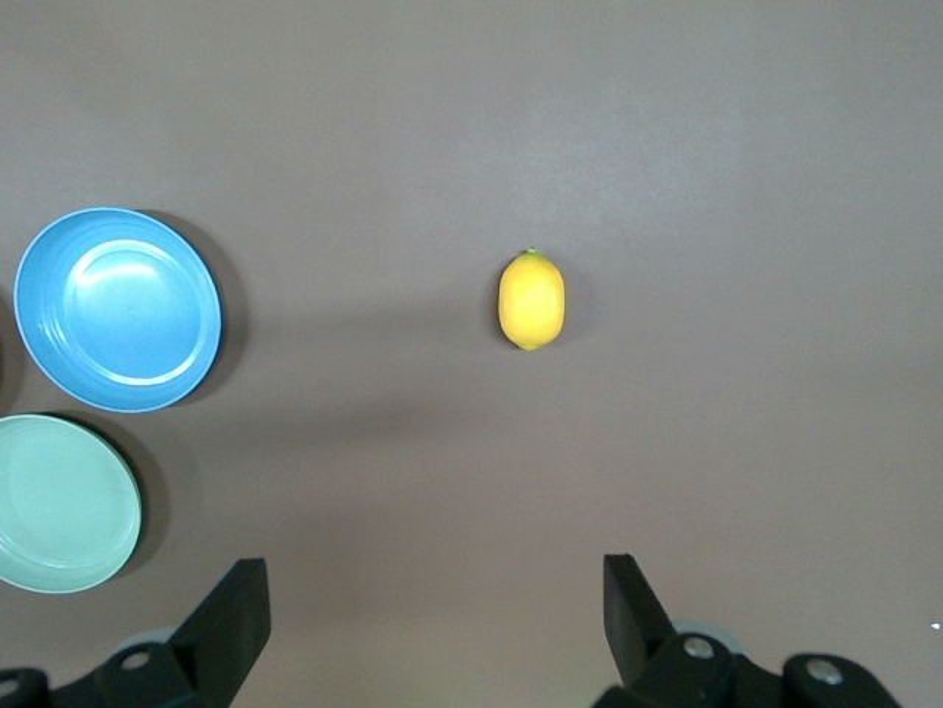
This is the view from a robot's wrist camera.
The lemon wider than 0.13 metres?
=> no
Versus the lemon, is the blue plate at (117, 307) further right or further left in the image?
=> left
